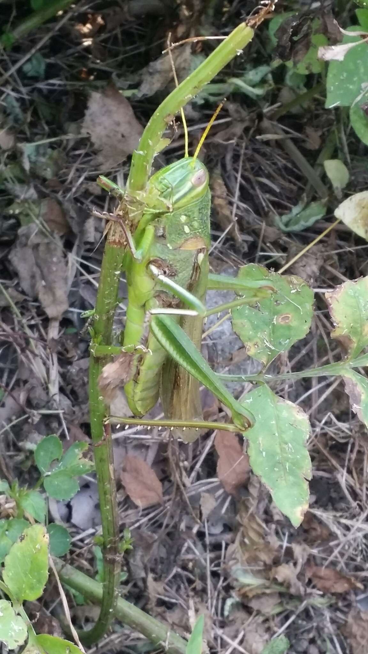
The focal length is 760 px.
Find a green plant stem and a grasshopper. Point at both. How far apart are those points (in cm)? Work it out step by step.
Green plant stem: pixel (112, 302), depth ≈ 17.0 cm
Grasshopper: pixel (170, 292), depth ≈ 18.5 cm
Offset across the image ≈ 1.3 cm
Depth offset = 18.5 - 17.0 = 1.5 cm
Total distance = √(offset across the image² + depth offset²) = √(1.3² + 1.5²) = 2.0 cm
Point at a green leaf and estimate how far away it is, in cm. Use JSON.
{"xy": [280, 450], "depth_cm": 17.8}
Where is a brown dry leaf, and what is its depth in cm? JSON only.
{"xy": [42, 269], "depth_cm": 26.7}
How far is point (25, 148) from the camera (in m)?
0.265
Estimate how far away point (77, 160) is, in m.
0.276
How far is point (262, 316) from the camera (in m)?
0.199
